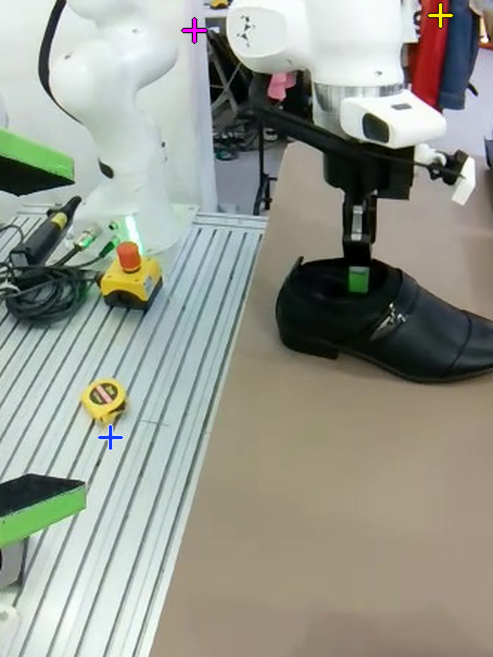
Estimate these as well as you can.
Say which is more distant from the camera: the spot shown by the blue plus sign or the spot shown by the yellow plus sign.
the spot shown by the yellow plus sign
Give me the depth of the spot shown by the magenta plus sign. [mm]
approx. 1738 mm
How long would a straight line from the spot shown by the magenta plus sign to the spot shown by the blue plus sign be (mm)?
approx. 1600 mm
